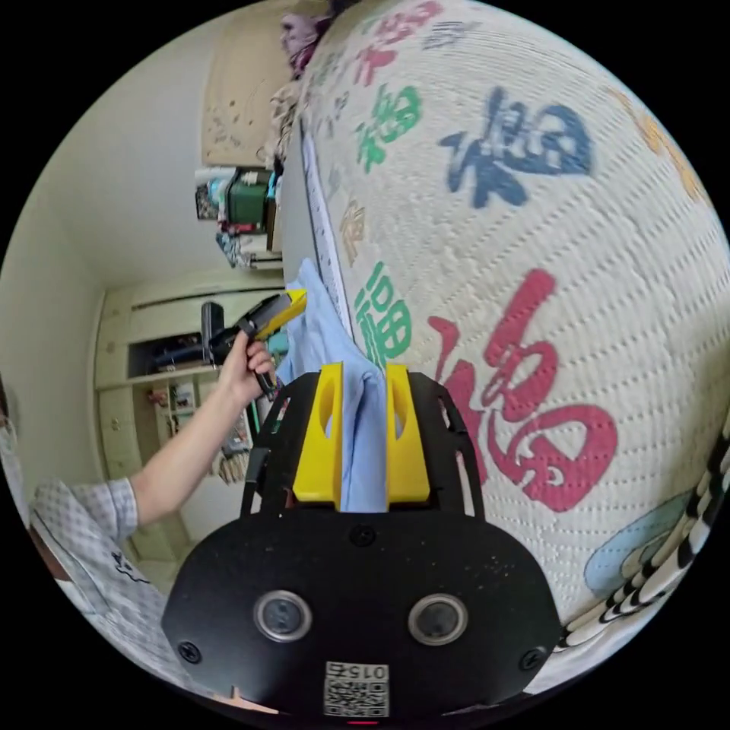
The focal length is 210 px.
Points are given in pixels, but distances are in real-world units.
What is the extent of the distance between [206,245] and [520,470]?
133.22 inches

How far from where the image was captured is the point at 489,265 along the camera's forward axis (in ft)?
0.36

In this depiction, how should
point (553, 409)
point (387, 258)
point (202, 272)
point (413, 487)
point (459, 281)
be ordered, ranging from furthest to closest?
point (202, 272) → point (387, 258) → point (459, 281) → point (553, 409) → point (413, 487)

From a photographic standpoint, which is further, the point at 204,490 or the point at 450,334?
the point at 204,490

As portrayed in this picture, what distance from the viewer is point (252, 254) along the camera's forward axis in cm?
185.5

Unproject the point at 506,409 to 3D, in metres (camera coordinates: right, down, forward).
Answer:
(0.087, 0.024, 0.117)

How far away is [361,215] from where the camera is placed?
0.23 m

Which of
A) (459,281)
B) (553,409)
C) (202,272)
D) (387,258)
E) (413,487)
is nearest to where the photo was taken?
(413,487)

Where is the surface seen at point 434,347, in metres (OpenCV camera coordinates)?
(0.055, -0.020, 0.172)

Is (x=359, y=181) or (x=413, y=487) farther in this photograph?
(x=359, y=181)

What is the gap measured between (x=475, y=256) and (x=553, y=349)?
7.4 cm

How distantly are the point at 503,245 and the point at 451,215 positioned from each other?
0.05m

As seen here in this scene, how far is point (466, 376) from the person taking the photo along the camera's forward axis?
5.71 inches

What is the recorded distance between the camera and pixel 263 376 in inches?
13.10

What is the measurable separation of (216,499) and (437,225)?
156.16 inches

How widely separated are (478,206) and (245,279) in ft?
10.93

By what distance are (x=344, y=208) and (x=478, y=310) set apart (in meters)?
0.28

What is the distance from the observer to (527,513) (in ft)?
0.34

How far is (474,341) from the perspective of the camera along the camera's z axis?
5.27 inches

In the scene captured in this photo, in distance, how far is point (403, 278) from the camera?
0.19m

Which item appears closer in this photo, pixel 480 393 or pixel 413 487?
pixel 413 487

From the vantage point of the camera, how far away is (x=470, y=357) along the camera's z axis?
5.48 inches

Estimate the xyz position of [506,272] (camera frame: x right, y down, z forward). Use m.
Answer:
(0.079, -0.057, 0.100)
